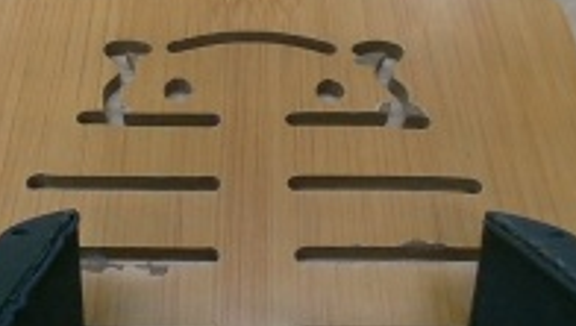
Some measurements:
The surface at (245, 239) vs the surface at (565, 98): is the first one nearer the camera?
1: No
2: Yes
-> 2
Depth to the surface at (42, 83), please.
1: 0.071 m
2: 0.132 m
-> 2
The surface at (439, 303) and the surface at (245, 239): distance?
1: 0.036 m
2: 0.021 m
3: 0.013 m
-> 1
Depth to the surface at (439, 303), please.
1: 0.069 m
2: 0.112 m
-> 2
